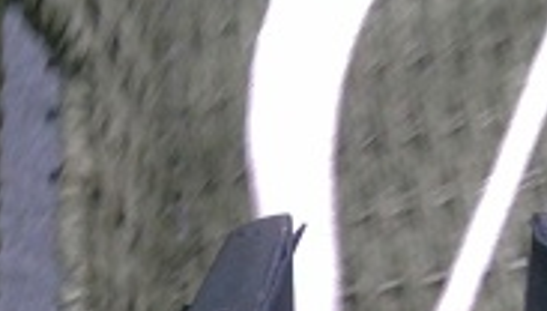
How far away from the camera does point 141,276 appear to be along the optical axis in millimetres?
163

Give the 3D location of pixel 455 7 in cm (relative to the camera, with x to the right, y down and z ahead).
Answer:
(6.2, -5.0, 22.0)

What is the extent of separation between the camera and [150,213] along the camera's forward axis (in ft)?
0.595

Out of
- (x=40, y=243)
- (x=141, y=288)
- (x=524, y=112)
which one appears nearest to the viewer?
(x=40, y=243)

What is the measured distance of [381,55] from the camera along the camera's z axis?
0.711 feet

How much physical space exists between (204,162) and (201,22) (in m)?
0.052

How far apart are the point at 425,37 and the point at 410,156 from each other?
0.043m

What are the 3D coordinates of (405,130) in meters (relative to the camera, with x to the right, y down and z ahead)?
(0.042, -0.008, 0.205)

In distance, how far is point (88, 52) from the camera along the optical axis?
148 millimetres

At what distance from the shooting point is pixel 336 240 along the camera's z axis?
194mm

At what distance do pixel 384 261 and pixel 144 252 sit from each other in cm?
6.8

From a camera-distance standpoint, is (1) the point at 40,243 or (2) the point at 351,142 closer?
(1) the point at 40,243

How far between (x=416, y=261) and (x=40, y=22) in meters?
0.117

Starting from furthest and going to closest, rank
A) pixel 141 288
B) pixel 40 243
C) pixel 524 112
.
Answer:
pixel 524 112 > pixel 141 288 > pixel 40 243

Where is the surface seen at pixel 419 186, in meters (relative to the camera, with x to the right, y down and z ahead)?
(0.045, 0.010, 0.196)

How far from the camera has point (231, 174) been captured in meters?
0.208

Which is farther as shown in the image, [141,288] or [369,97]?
[369,97]

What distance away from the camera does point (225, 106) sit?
21.8cm

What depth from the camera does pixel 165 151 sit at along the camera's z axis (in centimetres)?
21.2

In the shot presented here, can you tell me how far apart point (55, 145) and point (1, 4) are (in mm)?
36

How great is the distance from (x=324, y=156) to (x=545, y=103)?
7.2 centimetres

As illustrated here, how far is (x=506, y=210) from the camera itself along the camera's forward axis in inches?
7.45

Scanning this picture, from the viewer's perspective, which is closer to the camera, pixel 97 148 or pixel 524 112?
pixel 97 148
